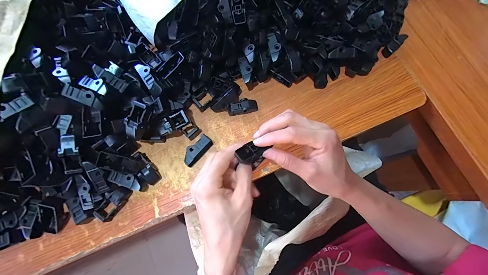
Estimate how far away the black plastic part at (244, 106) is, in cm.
34.6
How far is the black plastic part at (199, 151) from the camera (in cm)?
32.6
